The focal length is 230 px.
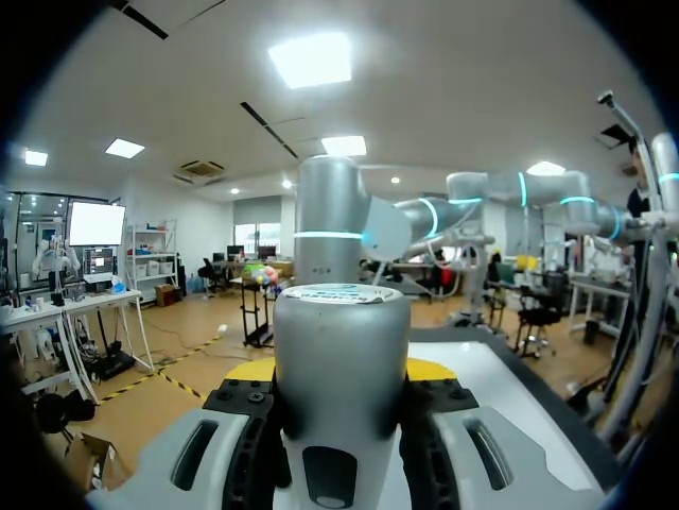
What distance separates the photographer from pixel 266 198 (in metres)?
5.170

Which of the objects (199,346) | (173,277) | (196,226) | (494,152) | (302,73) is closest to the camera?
(302,73)

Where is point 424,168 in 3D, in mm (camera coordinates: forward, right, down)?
(3704, 1471, -1746)

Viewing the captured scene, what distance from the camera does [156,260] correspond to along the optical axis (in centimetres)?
340.6

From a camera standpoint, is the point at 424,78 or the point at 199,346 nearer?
the point at 424,78

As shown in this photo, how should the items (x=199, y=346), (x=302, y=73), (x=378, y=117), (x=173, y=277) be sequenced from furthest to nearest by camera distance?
(x=173, y=277) → (x=378, y=117) → (x=199, y=346) → (x=302, y=73)

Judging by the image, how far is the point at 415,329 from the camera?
0.789m

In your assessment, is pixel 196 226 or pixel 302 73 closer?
pixel 302 73

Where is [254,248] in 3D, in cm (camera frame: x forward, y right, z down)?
(526.7, -225.6, -37.5)

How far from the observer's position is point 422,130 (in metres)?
2.444

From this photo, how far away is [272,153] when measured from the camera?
3.176 metres

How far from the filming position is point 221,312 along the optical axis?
327.1 cm

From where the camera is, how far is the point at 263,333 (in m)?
2.503

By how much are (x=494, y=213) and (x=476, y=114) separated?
11.070 feet

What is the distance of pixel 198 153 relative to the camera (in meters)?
2.661

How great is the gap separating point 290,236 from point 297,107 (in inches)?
132.57

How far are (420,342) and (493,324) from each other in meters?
2.483

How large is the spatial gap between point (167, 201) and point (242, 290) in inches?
137.11

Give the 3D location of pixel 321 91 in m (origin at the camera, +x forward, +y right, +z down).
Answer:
(1.771, -0.231, -1.718)

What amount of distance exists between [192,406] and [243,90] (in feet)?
8.947

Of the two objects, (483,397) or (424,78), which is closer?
(483,397)

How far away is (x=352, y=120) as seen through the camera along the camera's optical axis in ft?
7.745

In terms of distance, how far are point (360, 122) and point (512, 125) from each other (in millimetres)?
1979
